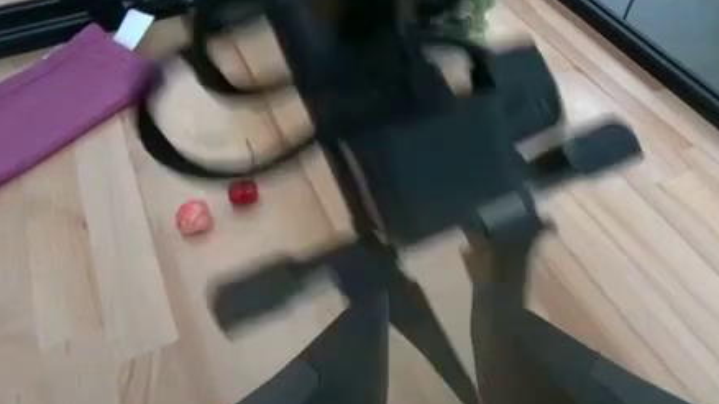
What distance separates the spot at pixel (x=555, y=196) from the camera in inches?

18.2

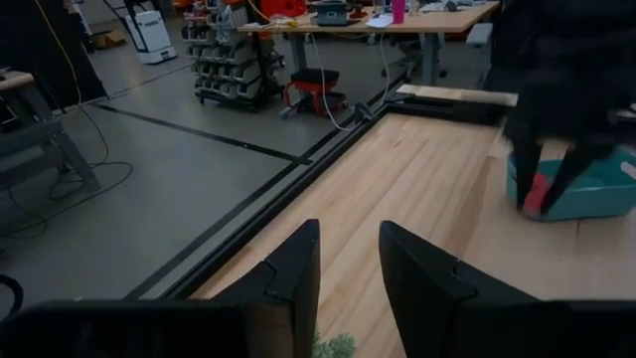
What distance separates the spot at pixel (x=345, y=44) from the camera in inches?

193.7

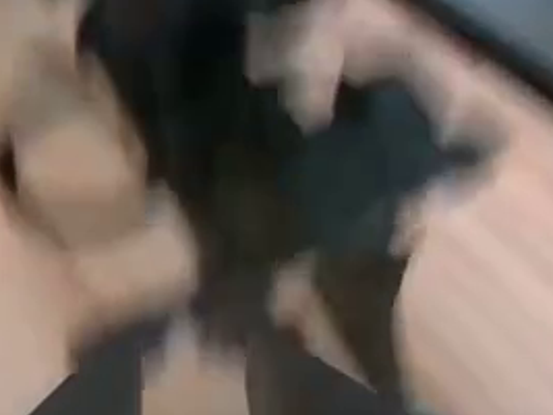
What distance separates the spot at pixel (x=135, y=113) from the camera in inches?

9.8

